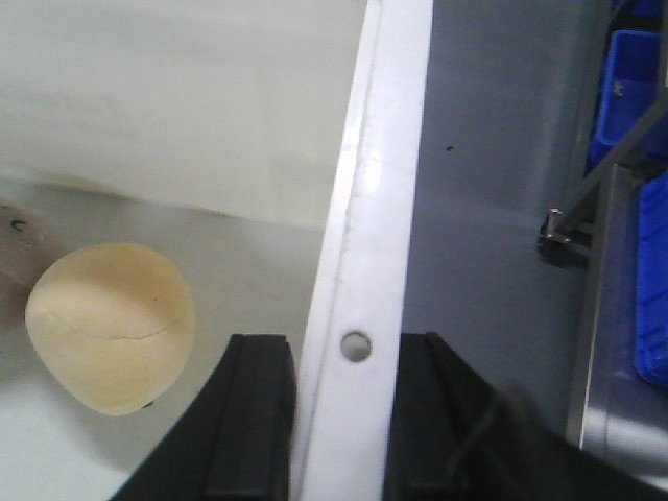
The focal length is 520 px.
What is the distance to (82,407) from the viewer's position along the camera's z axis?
29.9 cm

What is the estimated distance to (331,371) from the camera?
0.09 meters

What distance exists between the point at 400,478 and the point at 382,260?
4.4cm

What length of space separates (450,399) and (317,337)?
0.03 metres

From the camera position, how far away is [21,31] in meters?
0.23

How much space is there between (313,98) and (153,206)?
0.591 ft

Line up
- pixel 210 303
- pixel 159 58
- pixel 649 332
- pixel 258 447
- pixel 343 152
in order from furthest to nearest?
pixel 649 332
pixel 210 303
pixel 159 58
pixel 343 152
pixel 258 447

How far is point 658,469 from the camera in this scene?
70.5cm

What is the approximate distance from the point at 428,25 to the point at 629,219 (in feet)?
3.18

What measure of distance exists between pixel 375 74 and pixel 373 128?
1.7 centimetres

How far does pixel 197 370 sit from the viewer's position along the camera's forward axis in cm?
30.4

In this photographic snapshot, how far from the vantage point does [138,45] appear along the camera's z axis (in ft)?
0.74

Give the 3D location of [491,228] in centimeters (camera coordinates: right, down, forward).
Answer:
(32.8, -1.1, 107.7)

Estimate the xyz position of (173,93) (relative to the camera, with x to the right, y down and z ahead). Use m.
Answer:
(-0.076, -0.067, 0.248)

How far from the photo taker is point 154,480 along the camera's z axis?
6.9 cm

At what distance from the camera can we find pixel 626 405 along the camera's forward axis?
30.48 inches

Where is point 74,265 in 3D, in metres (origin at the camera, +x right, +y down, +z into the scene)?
(-0.129, 0.016, 0.259)

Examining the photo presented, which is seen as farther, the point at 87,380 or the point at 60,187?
the point at 60,187

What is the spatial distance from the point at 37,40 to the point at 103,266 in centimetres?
10.8

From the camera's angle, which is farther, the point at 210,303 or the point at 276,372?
the point at 210,303

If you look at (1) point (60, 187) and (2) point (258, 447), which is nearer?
(2) point (258, 447)

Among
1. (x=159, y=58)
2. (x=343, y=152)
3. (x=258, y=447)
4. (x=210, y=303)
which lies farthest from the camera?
(x=210, y=303)

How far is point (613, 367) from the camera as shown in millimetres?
802
